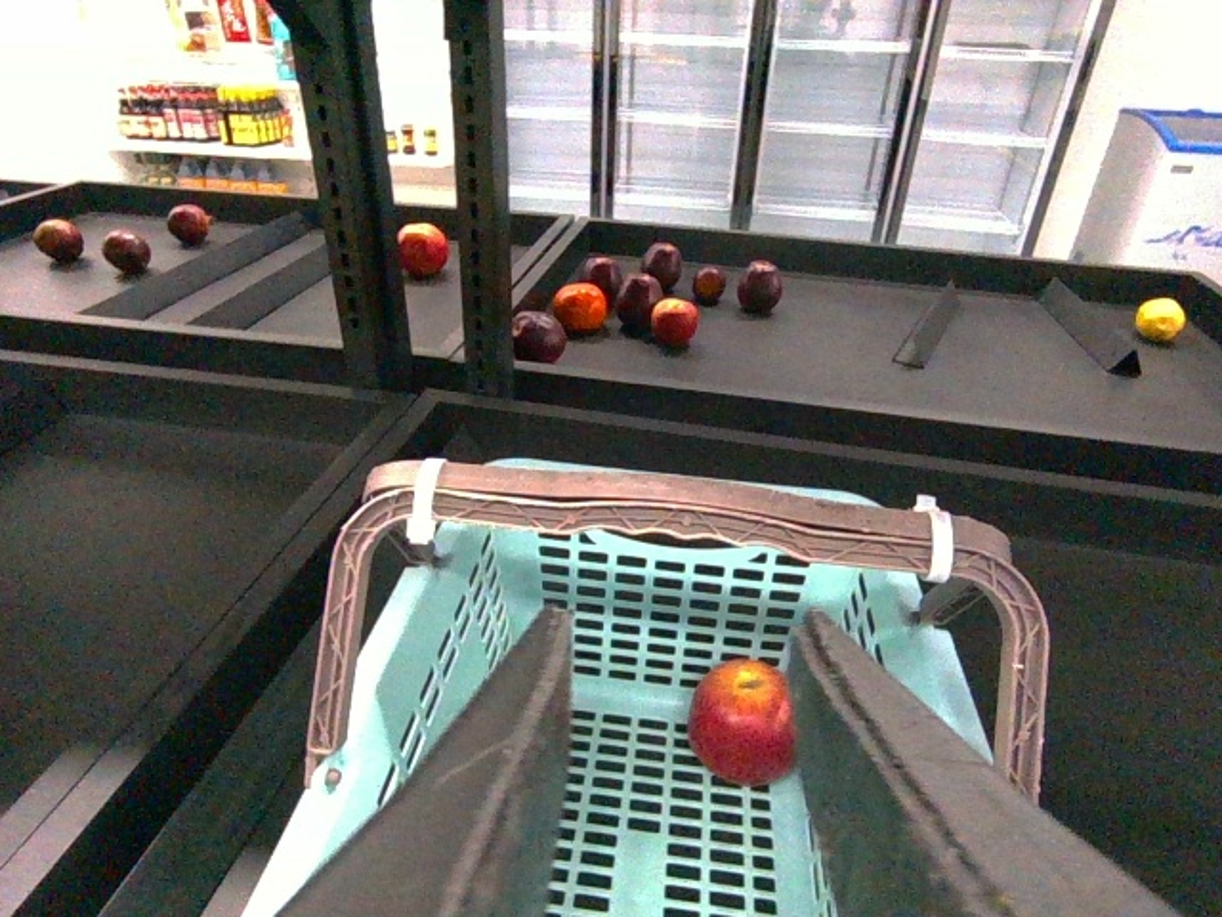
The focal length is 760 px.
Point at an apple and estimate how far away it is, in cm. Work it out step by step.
Pixel: (743, 721)
Edge pixels: (741, 658), (741, 786)
Size in the image = 786 - 658 = 128 px
Physical size ≈ 8.5 cm
Depth = focal length * physical size / size in the image = 760 * 8.5 / 128 = 50.5 cm
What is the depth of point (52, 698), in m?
0.582
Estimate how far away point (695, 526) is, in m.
0.303
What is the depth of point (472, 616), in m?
0.485
